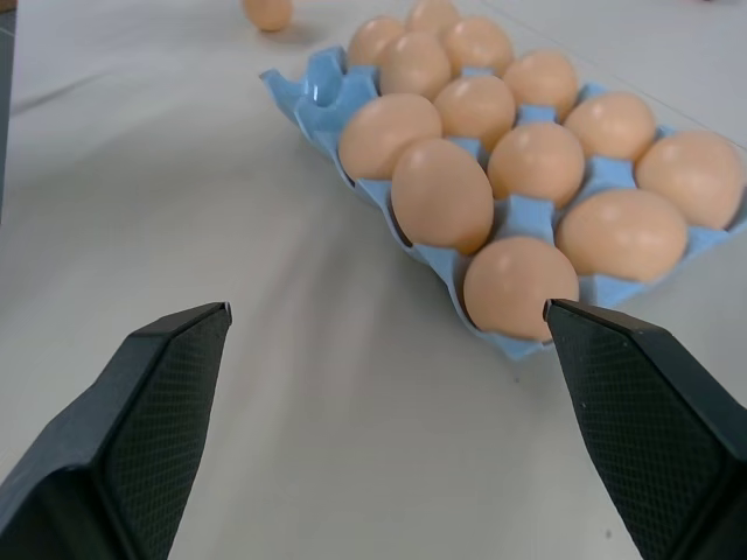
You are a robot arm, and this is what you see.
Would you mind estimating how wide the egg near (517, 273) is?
3.9 cm.

